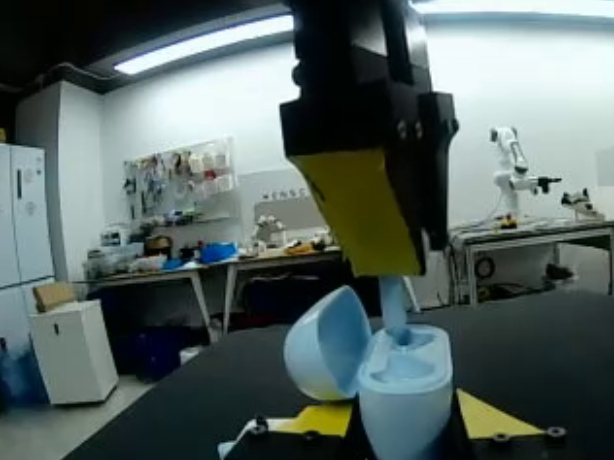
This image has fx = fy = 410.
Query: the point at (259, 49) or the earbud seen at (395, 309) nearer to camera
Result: The earbud seen at (395, 309)
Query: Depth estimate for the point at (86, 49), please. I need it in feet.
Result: 10.6 feet
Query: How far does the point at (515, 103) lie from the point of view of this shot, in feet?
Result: 9.1 feet
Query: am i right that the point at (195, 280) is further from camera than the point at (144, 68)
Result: No
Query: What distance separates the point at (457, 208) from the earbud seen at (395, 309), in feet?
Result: 9.8 feet
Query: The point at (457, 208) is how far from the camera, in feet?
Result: 9.4 feet
